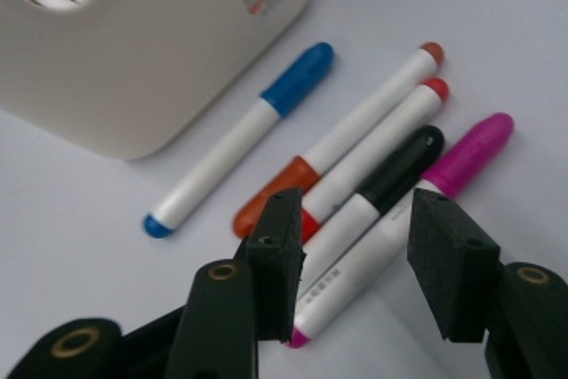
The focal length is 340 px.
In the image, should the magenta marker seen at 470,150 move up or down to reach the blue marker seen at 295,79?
Up
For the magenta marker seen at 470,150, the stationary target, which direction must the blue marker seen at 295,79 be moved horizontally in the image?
Right
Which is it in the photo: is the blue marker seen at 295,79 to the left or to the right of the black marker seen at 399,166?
Left
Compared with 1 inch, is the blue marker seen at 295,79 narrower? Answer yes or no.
Yes
